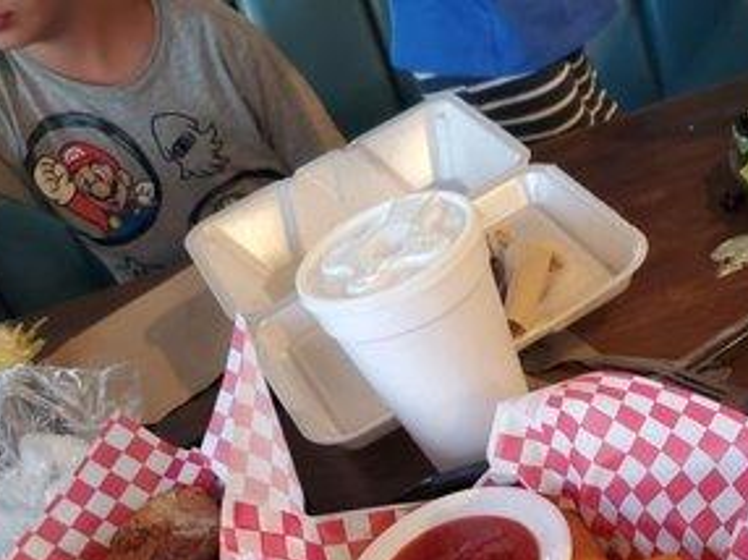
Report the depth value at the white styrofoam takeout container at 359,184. 120.3 centimetres
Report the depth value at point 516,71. 141.1 centimetres
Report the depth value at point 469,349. 88.1 centimetres
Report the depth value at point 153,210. 154.5 centimetres
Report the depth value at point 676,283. 103.0 centimetres
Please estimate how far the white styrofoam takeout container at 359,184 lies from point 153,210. 41.0 centimetres
